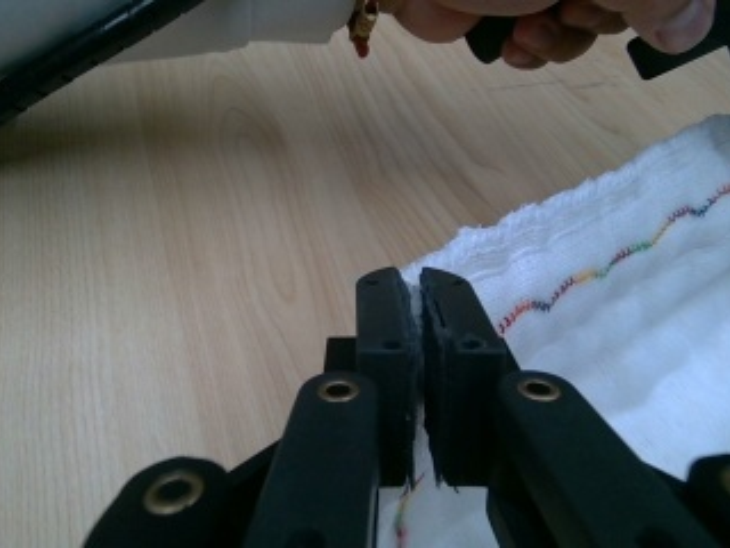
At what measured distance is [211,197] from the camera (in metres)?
0.230

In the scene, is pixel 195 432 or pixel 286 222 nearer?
pixel 195 432

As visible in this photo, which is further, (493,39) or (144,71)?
(144,71)

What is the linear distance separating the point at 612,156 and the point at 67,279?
0.954ft

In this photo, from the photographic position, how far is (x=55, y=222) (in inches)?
8.24

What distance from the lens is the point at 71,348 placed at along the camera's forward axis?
179 millimetres

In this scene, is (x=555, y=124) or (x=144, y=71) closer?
(x=144, y=71)

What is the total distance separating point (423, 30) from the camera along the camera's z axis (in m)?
0.199

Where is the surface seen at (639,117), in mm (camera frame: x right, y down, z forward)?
(180, -102, 322)

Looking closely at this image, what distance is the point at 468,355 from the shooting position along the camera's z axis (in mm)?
76

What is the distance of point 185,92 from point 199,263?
11.7 cm

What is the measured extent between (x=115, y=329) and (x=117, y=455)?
0.155ft

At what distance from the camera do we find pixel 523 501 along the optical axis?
6.7cm

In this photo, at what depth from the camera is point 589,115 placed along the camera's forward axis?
0.314 metres

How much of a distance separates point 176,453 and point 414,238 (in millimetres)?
134

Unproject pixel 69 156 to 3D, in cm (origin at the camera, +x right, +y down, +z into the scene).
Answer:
(-13.8, -5.5, 23.1)

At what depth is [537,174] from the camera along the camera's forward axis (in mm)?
273
